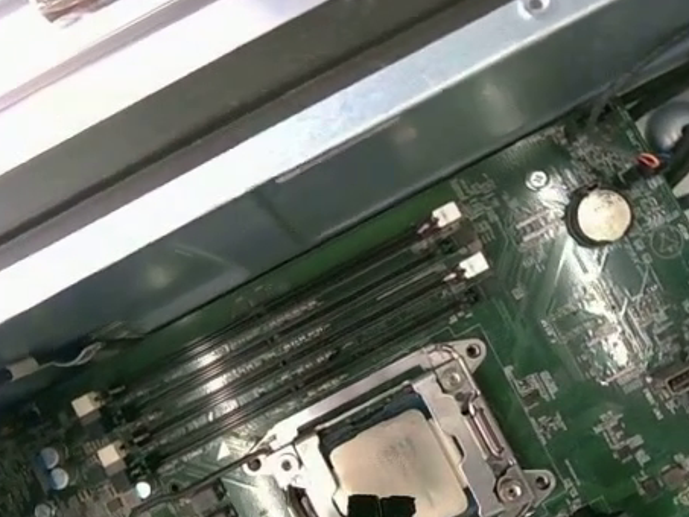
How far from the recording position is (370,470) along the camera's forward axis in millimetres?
218

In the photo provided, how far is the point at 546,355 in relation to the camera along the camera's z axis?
0.23 m

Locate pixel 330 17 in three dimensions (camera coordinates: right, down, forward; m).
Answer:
(-0.002, -0.033, 0.085)

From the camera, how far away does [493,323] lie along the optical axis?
0.752 ft

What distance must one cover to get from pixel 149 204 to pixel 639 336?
0.666ft

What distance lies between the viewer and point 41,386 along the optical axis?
22.7 centimetres

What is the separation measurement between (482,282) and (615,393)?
2.57 inches

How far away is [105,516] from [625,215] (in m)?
0.23

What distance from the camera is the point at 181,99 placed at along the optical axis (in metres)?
0.09

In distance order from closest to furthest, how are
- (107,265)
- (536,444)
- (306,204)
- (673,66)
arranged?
(107,265) → (306,204) → (536,444) → (673,66)

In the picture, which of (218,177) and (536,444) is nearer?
(218,177)

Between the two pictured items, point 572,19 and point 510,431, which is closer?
point 572,19

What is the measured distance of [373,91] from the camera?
0.09 metres

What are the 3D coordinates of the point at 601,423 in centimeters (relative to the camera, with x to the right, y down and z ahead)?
(9.7, 6.3, 22.5)

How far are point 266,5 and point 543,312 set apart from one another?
0.571ft

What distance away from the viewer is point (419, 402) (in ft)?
0.73

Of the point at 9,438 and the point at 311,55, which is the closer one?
the point at 311,55

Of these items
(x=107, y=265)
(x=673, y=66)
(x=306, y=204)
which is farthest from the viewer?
(x=673, y=66)

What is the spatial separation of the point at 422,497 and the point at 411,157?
0.12 metres

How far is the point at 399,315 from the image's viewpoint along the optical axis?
9.01 inches

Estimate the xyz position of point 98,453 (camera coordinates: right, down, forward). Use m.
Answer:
(-0.095, 0.076, 0.229)

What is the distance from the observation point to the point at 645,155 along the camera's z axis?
0.21 metres

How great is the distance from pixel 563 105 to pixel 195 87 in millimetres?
169
